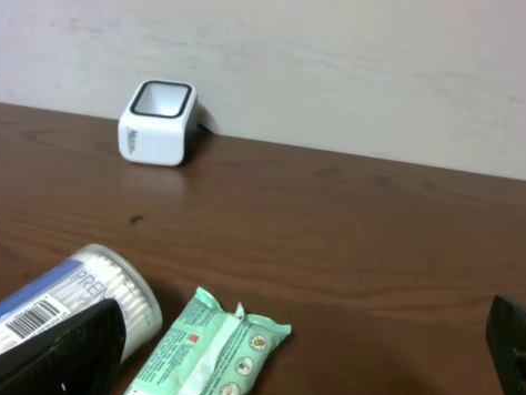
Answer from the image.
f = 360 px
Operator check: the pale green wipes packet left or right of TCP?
Easy: left.
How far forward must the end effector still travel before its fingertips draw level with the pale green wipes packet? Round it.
The pale green wipes packet: 3in.
